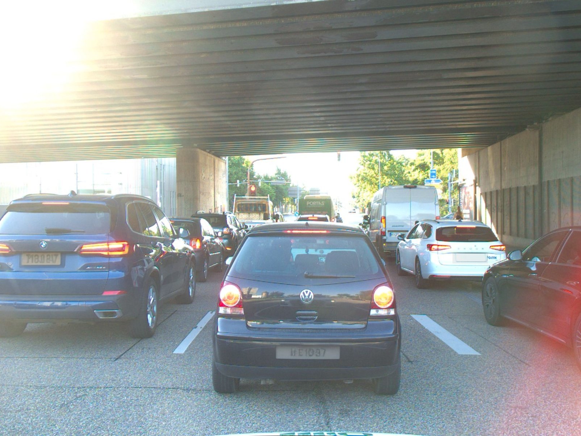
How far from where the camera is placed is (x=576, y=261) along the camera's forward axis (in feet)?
21.0

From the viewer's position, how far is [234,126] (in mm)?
24952

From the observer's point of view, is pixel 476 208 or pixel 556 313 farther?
pixel 476 208

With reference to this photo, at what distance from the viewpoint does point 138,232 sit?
7474 millimetres

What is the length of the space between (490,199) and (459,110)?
8868 millimetres

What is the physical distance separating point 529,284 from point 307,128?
1943cm

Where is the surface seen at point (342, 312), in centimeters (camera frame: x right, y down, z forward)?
(41, 71, 462)

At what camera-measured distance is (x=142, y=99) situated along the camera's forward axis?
18.7 metres

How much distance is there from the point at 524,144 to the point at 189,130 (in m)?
14.3

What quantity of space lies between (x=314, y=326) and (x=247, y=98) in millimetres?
15215

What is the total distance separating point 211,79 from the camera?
1597 centimetres

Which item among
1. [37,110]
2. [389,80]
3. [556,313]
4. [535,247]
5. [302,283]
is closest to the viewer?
[302,283]

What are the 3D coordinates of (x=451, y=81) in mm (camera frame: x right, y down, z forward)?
(4588, -3708, 16615)

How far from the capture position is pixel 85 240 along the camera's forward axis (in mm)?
6511

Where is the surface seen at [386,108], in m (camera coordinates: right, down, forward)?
(3.45, -3.75, 20.95)

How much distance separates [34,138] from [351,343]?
27.0 metres

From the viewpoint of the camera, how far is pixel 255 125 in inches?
977

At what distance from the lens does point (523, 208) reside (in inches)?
946

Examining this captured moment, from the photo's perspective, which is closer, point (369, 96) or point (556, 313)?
point (556, 313)

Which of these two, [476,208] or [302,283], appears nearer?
[302,283]

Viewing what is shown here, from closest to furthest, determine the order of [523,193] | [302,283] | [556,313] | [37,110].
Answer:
[302,283] < [556,313] < [37,110] < [523,193]

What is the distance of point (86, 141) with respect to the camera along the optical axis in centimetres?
2953

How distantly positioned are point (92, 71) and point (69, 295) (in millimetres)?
9850
